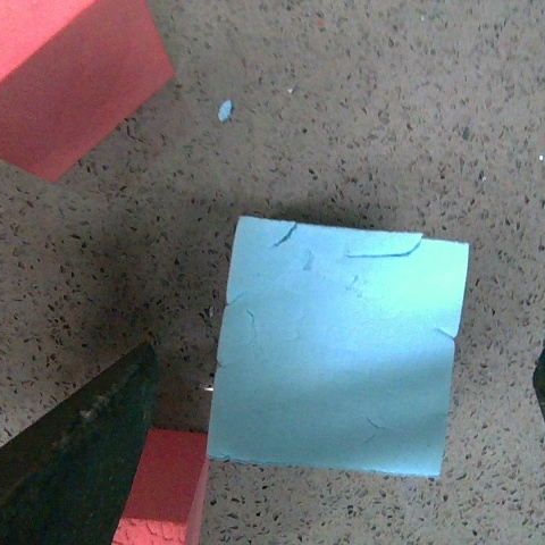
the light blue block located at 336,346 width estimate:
57 mm.
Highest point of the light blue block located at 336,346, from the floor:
60 mm.
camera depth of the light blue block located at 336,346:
111 mm.
